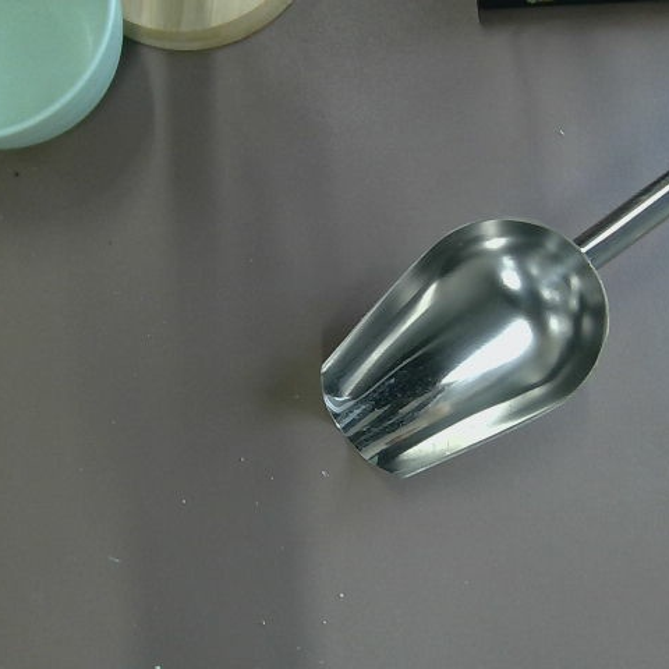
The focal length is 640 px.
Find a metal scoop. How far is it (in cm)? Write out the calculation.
Position in the image: (475, 349)
Edges: (492, 220), (603, 344)
Size in the image = √((603 - 492)² + (344 - 220)²) = 166 px
True size ≈ 7.9 cm
Depth = focal length · true size / size in the image = 640 · 7.9 / 166 = 30.5 cm
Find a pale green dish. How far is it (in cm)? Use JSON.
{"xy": [2, 64], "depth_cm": 35.4}
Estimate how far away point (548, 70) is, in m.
0.36
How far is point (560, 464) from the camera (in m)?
0.34
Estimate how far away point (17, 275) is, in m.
0.35
